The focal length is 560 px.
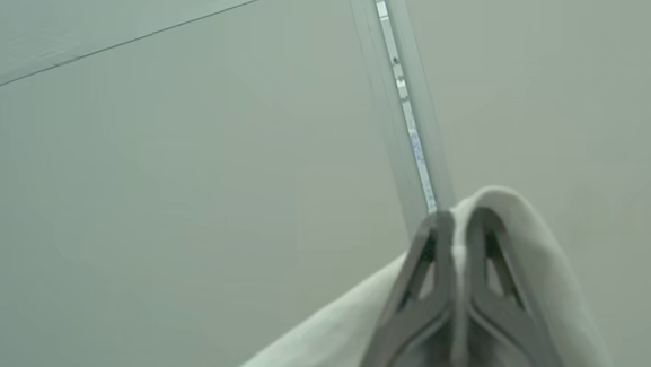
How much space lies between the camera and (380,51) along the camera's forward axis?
2.315 feet

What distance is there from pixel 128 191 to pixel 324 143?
279mm

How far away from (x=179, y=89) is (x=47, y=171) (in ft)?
0.730

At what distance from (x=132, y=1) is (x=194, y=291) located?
1.321ft

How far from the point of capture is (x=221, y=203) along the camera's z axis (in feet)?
2.512

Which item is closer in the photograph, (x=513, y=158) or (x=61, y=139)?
(x=513, y=158)

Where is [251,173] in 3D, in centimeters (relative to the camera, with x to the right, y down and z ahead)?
(-9.3, -1.3, 75.4)

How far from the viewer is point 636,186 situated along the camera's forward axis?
1.833ft

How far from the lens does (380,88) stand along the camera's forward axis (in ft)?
2.305

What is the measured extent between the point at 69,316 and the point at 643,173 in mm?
767

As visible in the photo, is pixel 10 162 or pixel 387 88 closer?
pixel 387 88

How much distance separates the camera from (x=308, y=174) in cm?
73.0

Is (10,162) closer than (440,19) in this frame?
No

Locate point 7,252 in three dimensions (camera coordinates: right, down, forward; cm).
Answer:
(-43.5, 9.6, 86.5)

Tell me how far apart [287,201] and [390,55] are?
0.229m

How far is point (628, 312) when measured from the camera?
0.521m

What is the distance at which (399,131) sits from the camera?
0.691 m

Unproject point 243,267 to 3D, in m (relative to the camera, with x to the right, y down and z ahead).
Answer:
(-0.103, 0.109, 0.753)

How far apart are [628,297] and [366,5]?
472 mm

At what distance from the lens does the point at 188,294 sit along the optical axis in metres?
0.776

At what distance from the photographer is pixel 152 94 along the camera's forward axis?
0.802 m
